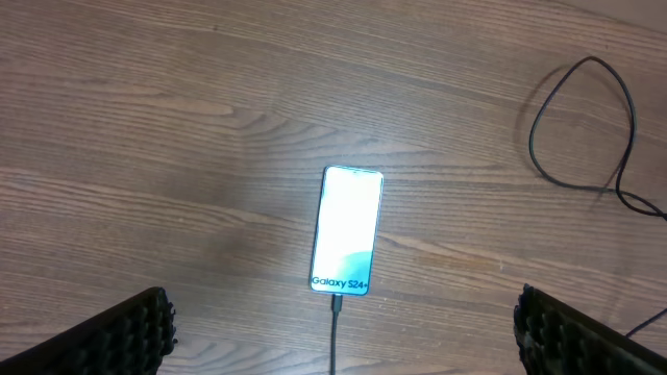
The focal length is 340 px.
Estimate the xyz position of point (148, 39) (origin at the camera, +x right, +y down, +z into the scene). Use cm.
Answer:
(-22.3, -17.9, 40.2)

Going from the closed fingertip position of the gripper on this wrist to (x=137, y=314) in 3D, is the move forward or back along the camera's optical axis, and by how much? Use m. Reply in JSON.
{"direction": "back", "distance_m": 0.018}

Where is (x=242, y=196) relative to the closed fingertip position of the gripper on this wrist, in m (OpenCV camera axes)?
(-0.112, -0.024, 0.319)

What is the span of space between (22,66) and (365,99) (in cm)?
39.9

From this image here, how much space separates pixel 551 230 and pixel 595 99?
0.684ft

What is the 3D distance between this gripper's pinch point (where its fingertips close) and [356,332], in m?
0.371

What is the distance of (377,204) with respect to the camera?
432 millimetres

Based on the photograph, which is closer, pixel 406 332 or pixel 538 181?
pixel 406 332

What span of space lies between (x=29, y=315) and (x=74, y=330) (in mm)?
440

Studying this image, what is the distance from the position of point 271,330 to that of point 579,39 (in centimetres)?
59.9

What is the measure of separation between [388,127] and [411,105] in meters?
0.044

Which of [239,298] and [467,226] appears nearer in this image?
[239,298]

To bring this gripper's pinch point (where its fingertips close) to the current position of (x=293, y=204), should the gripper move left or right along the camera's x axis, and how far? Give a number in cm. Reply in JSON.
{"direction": "left", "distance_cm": 5.0}

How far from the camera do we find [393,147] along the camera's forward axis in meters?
0.446

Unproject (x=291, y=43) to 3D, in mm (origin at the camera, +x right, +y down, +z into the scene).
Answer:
(-55, -184, 429)

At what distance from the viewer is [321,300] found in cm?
42.7

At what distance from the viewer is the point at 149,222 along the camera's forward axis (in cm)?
39.7

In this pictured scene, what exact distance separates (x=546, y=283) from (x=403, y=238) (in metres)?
0.224

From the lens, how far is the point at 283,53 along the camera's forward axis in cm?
42.7

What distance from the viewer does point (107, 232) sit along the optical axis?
39.0cm

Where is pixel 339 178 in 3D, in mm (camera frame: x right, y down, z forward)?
(6, -12, 425)

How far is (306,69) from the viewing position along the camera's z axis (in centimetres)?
43.1

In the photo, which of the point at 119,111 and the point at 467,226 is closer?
the point at 119,111

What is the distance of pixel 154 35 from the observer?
0.403 meters

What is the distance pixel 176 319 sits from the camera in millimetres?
399
